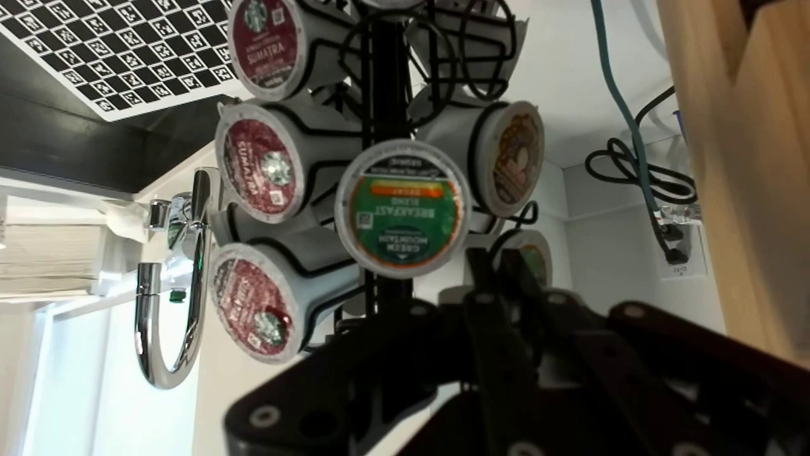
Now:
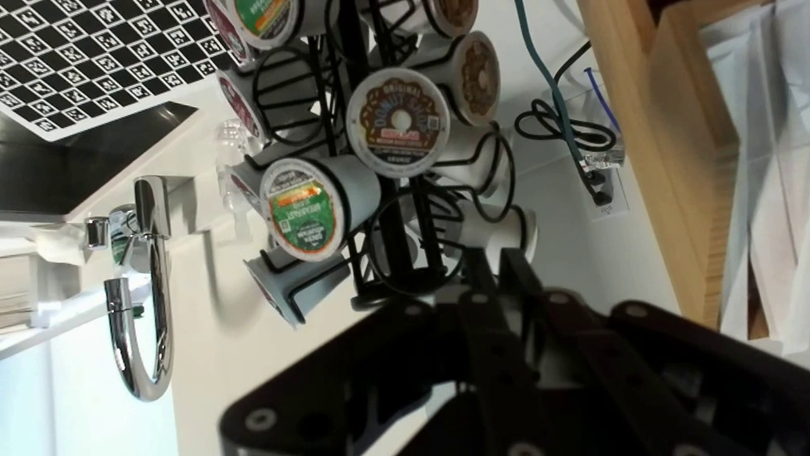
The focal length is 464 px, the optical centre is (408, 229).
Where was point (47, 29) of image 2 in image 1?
[109, 11]
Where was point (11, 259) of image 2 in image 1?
[85, 227]
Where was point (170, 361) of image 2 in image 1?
[194, 352]
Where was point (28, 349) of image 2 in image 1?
[89, 314]
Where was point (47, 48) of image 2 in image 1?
[108, 30]
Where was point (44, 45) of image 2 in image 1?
[106, 27]
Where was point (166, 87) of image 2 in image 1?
[216, 80]
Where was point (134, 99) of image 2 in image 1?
[186, 88]
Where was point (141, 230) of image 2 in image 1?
[192, 219]
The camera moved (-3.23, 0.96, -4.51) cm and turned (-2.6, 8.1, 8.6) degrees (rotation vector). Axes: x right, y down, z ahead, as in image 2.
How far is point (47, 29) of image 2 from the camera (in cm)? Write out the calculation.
In image 1: (109, 11)
Lens distortion: small
Corrected for the turn = (109, 11) rotated by (2.6, -8.1, -8.6) degrees = (-39, 17)
Shift in x = -39 - 47 = -86 px
Pixels from centre = -39 - 408 = -447 px
Depth = (focal length × move right - pixels from centre × move ahead) / shift = (464 × (-3.23) - (-447) × (-4.51)) / (-86) = (-1498.72 - 2015.97) / (-86) = -3514.69 / (-86) = 40.9 cm
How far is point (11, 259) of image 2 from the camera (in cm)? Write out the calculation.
In image 1: (85, 227)
Lens distortion: small
Corrected for the turn = (85, 227) rotated by (2.6, -8.1, -8.6) degrees = (-21, 264)
Shift in x = -21 - 11 = -32 px
Pixels from centre = -21 - 408 = -429 px
Depth = (focal length × move right - pixels from centre × move ahead) / shift = (464 × (-3.23) - (-429) × (-4.51)) / (-32) = (-1498.72 - 1934.79) / (-32) = -3433.51 / (-32) = 107.3 cm
